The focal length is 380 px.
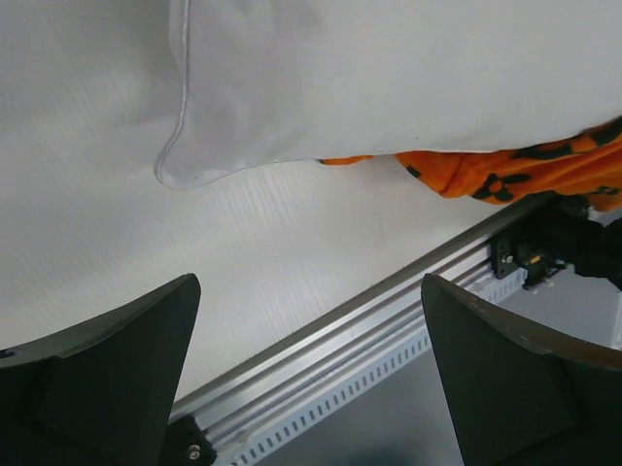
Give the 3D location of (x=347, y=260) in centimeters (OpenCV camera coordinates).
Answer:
(4.7, 2.1, 39.3)

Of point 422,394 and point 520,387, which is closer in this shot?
point 520,387

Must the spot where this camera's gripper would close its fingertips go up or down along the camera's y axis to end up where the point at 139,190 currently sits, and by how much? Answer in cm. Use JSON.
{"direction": "up", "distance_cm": 5.3}

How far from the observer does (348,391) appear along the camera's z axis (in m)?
0.47

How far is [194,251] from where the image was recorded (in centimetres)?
31.5

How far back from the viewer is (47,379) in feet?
0.23

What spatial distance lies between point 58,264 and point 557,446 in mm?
300

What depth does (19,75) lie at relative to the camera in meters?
0.23

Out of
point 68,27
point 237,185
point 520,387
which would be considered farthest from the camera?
point 237,185

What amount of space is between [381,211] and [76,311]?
0.925 ft

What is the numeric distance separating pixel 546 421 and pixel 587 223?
51.2cm

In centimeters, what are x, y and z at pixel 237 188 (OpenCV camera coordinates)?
(-5.2, -4.2, 31.2)

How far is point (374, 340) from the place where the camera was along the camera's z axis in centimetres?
45.8

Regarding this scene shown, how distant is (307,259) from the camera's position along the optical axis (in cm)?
37.0

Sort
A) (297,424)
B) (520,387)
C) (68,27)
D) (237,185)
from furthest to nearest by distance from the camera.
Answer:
(297,424), (237,185), (68,27), (520,387)

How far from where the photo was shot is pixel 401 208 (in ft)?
1.31

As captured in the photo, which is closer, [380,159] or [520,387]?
[520,387]

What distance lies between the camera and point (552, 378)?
6.8cm

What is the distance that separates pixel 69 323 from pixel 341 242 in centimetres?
24.1

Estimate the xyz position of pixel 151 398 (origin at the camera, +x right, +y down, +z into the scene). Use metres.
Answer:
(-0.043, 0.045, 0.110)

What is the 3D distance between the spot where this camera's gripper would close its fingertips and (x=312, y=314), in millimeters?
258

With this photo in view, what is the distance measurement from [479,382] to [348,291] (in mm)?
312

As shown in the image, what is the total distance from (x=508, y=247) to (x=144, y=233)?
0.44 m

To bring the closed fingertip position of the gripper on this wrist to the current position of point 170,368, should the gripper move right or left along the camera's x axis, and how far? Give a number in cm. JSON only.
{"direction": "left", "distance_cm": 4.0}

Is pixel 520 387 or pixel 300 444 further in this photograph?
pixel 300 444

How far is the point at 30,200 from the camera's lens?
0.25m

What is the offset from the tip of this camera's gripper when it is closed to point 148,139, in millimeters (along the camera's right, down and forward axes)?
(-105, -88, 119)
